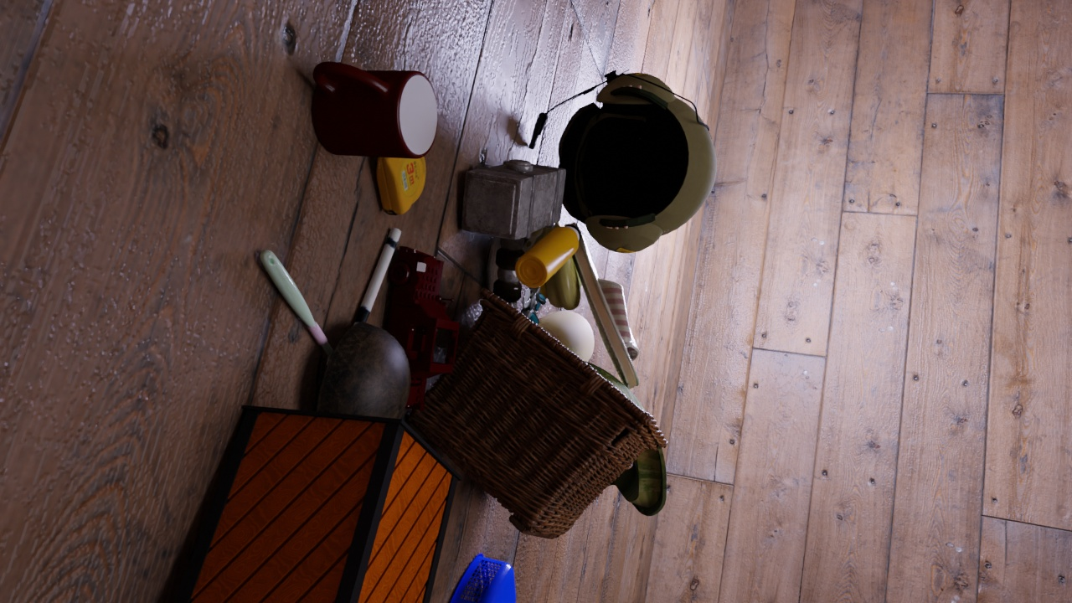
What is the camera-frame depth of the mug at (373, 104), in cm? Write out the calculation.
Edge pixels: (310, 110), (437, 110)
Real size across the line of sight ≈ 10.8 cm
Size in the image = 437 - 310 = 127 px
Focal length ≈ 770 px
Distance from the camera = focal length × real size / size in the image = 770 × 10.8 / 127 = 65.5 cm
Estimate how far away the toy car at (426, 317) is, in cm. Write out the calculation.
Edge pixels: (401, 246), (413, 407)
Real size across the line of sight ≈ 17.0 cm
Size in the image = √((413 - 401)² + (407 - 246)²) = 161 px
Distance from the camera = focal length × real size / size in the image = 770 × 17.0 / 161 = 81.3 cm
